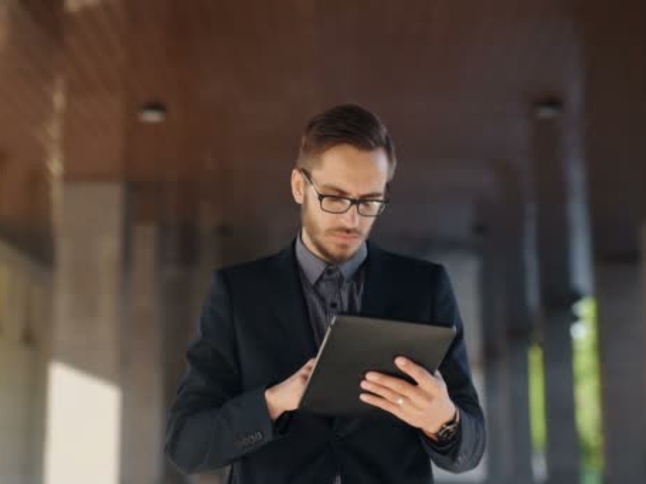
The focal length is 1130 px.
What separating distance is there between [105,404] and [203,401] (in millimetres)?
12897

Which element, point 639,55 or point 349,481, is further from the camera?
point 639,55

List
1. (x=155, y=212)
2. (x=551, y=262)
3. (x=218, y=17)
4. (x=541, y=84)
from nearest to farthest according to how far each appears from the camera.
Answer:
1. (x=218, y=17)
2. (x=541, y=84)
3. (x=155, y=212)
4. (x=551, y=262)

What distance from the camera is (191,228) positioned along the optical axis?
19.3 metres

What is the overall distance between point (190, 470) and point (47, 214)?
57.8ft

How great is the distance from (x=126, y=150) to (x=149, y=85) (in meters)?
2.73

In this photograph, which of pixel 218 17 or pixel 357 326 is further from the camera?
pixel 218 17

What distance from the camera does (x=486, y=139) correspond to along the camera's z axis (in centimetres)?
1412

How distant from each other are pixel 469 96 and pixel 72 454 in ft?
23.4

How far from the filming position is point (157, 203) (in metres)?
17.3

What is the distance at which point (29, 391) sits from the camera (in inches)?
1006

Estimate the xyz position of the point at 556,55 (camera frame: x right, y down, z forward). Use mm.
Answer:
(2204, -1762, 10604)

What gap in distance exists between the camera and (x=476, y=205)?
18824mm

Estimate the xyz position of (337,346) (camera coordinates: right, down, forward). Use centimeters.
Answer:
(3, 19, 209)

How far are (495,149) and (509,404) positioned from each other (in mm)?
12374

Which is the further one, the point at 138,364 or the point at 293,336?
the point at 138,364

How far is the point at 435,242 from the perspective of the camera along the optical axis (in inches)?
894

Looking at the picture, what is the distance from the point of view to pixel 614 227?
60.1 ft

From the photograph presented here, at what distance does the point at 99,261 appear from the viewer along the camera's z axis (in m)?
15.4

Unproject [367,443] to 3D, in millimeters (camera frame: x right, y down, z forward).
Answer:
(92, 415, 2311)

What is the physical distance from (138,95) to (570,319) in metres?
14.4

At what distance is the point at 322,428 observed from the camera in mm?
2319

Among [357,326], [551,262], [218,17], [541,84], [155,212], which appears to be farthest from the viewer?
[551,262]
